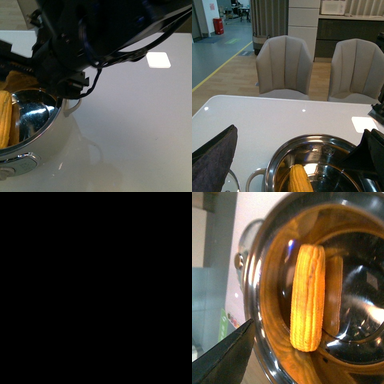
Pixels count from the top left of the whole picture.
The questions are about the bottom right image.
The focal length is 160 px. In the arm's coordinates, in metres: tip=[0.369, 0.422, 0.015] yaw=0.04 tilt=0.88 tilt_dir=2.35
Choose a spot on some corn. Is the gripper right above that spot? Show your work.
Corn: at (308, 297)
Going straight down, the gripper lands at: (379, 314)
Error right in the image ~ -0.078 m
Error up in the image ~ 0.022 m
Image right, in the arm's axes = (cos(yaw), sin(yaw)) = (cos(0.04), sin(0.04)) = (0.999, 0.040)
Image up, in the arm's axes = (-sin(yaw), cos(yaw)) = (-0.040, 0.999)
Move = error right * image right + error up * image up = -0.078 * (0.999, 0.040) + 0.022 * (-0.040, 0.999) = (-0.079, 0.019) m
New position = tip + move = (0.369, 0.422) + (-0.079, 0.019) = (0.290, 0.441) m
Distance to move = sqrt((-0.079)**2 + 0.019**2) = 0.081 m
Lined up (within 0.02 m)? 0.081 >= 0.02, so no
